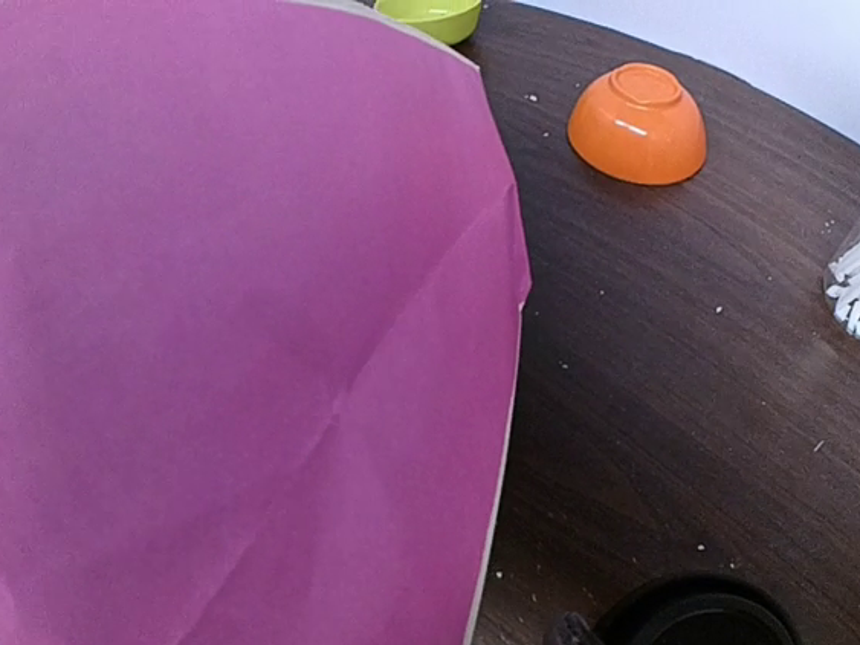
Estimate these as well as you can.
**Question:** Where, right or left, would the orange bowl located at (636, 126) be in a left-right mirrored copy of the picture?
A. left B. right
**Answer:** A

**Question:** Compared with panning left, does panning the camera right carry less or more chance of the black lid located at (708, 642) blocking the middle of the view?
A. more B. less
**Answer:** A

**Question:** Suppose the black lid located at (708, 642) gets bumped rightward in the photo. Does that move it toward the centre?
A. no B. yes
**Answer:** A

